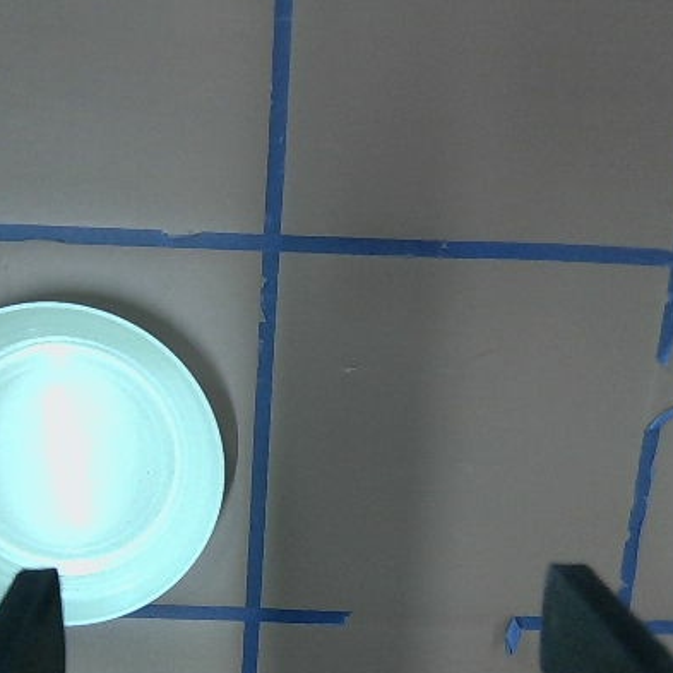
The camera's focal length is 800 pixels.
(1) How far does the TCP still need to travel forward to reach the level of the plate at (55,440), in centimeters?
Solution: 31.8 centimeters
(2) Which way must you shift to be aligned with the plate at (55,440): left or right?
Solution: left
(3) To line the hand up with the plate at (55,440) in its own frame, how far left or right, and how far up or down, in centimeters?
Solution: 13.2 centimeters to the left; 5.7 centimeters down
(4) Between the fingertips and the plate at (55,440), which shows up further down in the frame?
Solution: the fingertips
